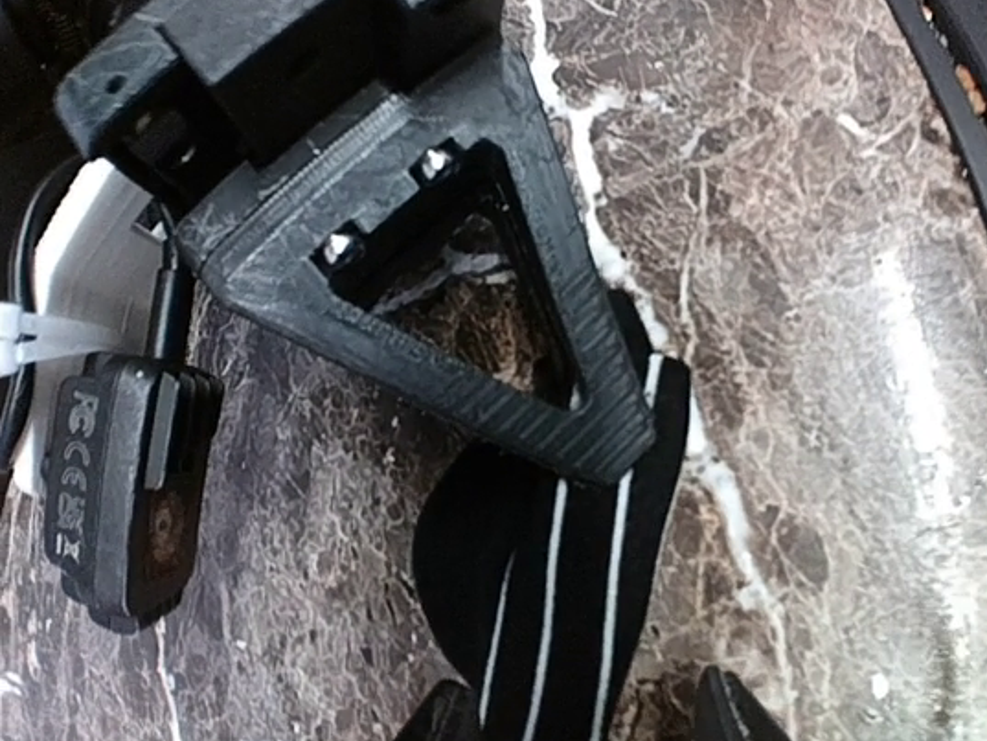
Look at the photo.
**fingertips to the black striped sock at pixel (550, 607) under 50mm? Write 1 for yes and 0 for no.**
1

